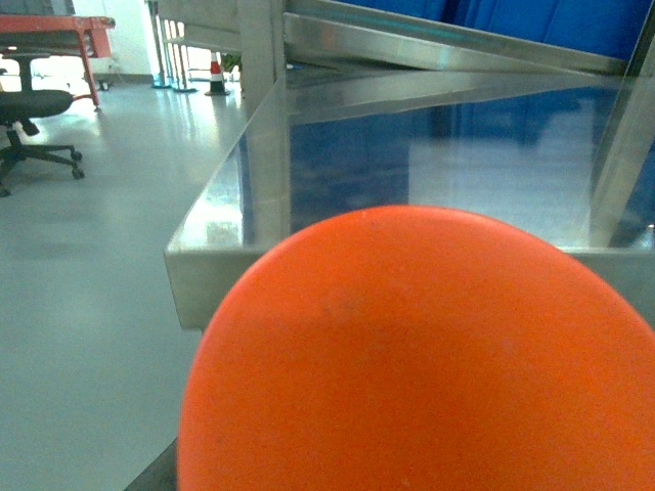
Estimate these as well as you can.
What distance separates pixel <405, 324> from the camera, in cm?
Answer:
Estimated at 6.1 cm.
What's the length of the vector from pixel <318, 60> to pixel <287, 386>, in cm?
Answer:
That's roughly 68.9 cm.
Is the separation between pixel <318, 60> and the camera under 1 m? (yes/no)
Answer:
Yes.
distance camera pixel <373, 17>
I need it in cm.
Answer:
65.7 cm from the camera.
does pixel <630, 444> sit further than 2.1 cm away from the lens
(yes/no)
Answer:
Yes.
